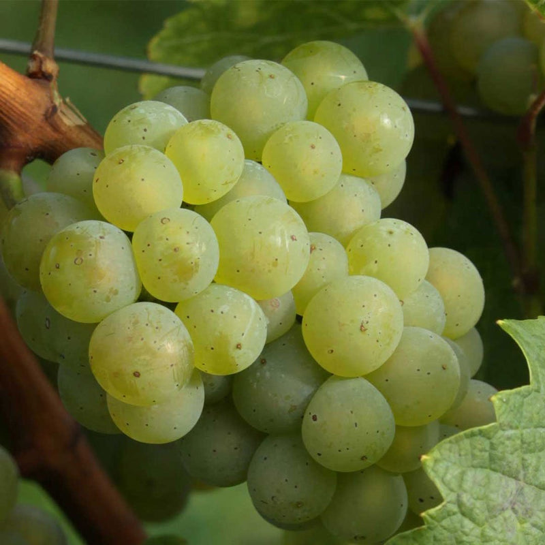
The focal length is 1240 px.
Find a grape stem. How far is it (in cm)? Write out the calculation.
Position in the image: (471, 156)
Edge pixels: (413, 21), (526, 289)
Apparent size = √((526 − 413)² + (289 − 21)²) = 291 px
Physical size ≈ 5.3 cm
Distance = focal length × physical size / apparent size = 1240 × 5.3 / 291 = 22.6 cm
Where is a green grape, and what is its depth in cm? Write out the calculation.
Position in the image: (278, 385)
Edge pixels: (255, 427), (300, 326)
Apparent size = √((300 − 255)² + (427 − 326)²) = 111 px
Physical size ≈ 1.5 cm
Distance = focal length × physical size / apparent size = 1240 × 1.5 / 111 = 16.8 cm
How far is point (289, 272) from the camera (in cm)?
15.8
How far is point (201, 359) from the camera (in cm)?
15.8
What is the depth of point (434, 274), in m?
0.176
